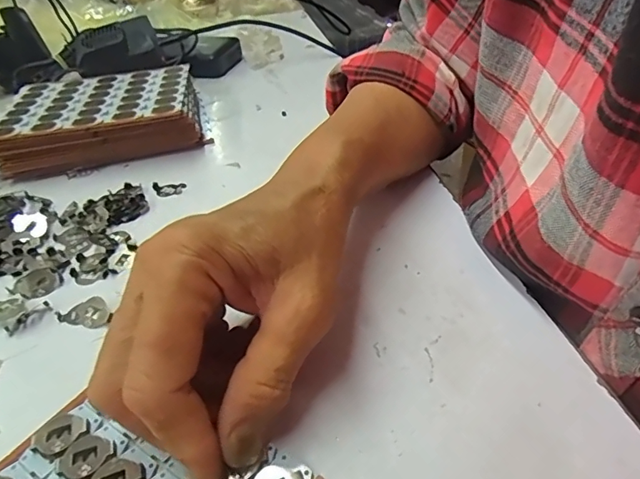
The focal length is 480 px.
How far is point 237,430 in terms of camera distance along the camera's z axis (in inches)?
7.14

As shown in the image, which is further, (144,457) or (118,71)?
(118,71)

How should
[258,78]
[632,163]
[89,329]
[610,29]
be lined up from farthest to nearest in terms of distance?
[258,78] > [89,329] > [610,29] > [632,163]

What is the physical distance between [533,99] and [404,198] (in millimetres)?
112

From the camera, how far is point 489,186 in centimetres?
27.4

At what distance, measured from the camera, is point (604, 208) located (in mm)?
173

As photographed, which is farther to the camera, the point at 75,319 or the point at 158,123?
the point at 158,123

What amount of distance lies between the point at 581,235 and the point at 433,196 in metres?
0.141

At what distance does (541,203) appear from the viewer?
0.722 ft

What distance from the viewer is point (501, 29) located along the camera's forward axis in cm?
23.9

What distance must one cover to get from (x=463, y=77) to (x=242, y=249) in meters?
0.221

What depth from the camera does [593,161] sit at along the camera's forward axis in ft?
0.564

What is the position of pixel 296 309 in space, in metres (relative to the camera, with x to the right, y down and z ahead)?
(-0.009, 0.026, 0.182)

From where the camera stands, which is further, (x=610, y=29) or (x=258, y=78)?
(x=258, y=78)

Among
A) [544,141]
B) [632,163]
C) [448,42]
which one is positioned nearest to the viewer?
[632,163]

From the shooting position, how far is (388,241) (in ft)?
0.958

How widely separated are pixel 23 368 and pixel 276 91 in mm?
341

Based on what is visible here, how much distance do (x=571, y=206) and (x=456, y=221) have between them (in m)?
0.111

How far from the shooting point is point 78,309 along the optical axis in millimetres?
269

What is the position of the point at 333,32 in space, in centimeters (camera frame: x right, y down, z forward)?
(3.4, -49.6, 113.0)

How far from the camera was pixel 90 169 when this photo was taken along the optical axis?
391 millimetres

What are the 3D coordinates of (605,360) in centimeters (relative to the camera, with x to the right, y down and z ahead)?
(12.5, 5.3, 20.6)

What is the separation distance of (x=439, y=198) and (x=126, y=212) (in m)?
0.215
